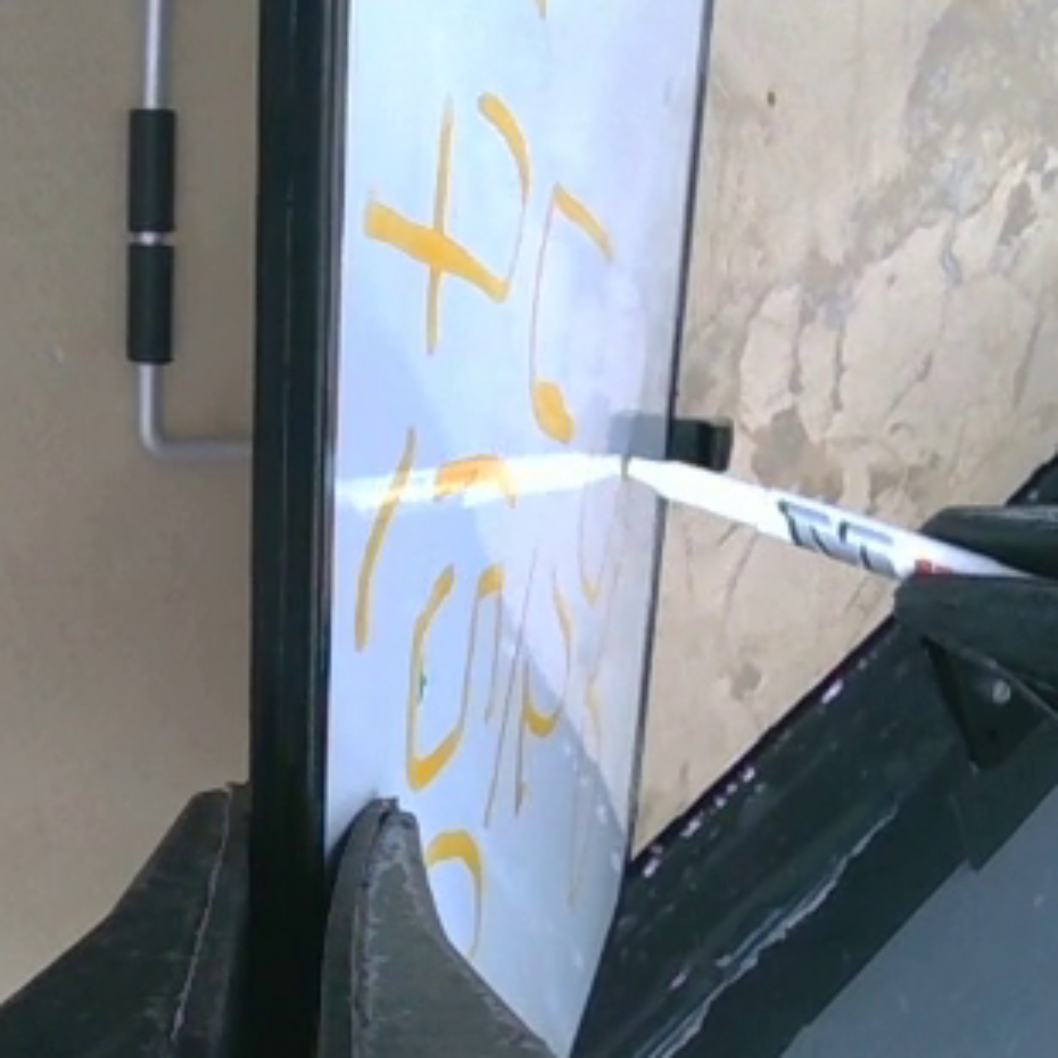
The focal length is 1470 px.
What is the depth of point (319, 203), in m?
0.111
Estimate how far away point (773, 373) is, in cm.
44.8
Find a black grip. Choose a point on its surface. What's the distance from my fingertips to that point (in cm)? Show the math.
Where the fingertips would meet: at (298, 831), depth ≈ 14.8 cm
Black grip: at (148, 261), depth ≈ 32.9 cm
Forward = object depth - fingertip depth = 32.9 - 14.8 = 18.1 cm
Right of the fingertips ≈ -4.4 cm
Down from the fingertips ≈ -9.8 cm
Distance = √(forward² + right² + down²) = √(18.1² + (-4.4)² + (-9.8)²) = 21.0 cm
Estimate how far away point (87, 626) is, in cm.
34.4
